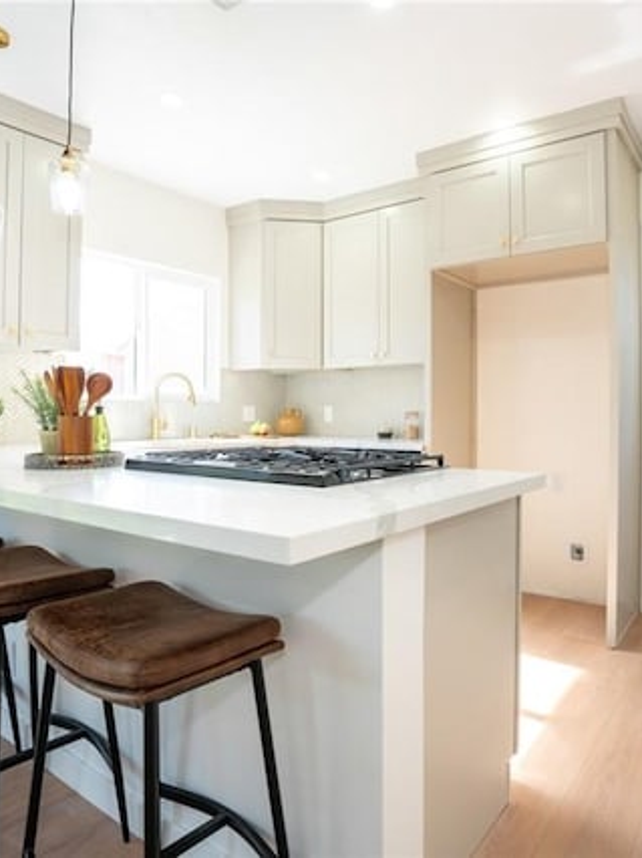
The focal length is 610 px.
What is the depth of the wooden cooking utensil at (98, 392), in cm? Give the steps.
Edges: (94, 372), (89, 414)
Actual size ~ 12.8 cm
Size in pixels = sqrt((94 - 89)**2 + (414 - 372)**2) = 42 px
Distance from the camera = focal length * actual size / size in pixels = 610 * 12.8 / 42 = 185.9 cm
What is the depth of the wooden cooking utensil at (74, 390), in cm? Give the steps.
Edges: (73, 366), (71, 415)
Actual size ~ 14.6 cm
Size in pixels = sqrt((73 - 71)**2 + (415 - 366)**2) = 49 px
Distance from the camera = focal length * actual size / size in pixels = 610 * 14.6 / 49 = 181.8 cm
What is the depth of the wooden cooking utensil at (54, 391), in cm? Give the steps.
Edges: (46, 369), (61, 413)
Actual size ~ 13.9 cm
Size in pixels = sqrt((61 - 46)**2 + (413 - 369)**2) = 46 px
Distance from the camera = focal length * actual size / size in pixels = 610 * 13.9 / 46 = 184.3 cm
